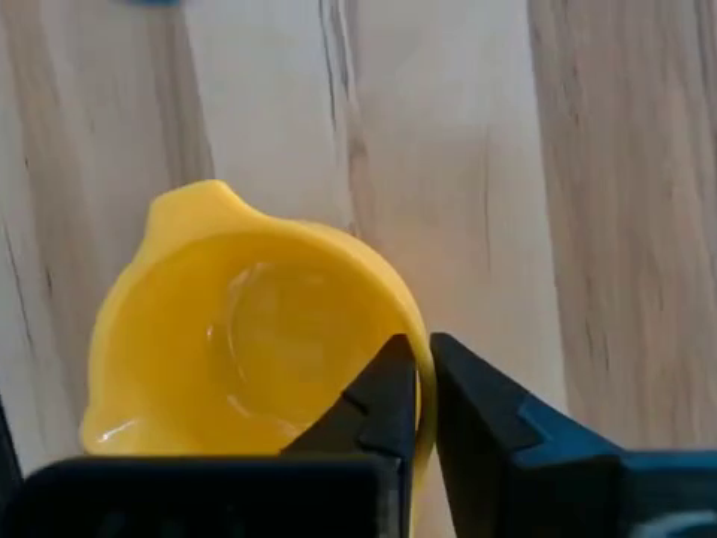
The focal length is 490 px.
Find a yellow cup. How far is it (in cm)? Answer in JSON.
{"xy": [256, 307], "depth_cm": 12.8}
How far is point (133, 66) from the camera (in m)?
0.137
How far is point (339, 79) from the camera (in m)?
0.128
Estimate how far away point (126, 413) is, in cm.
10.5
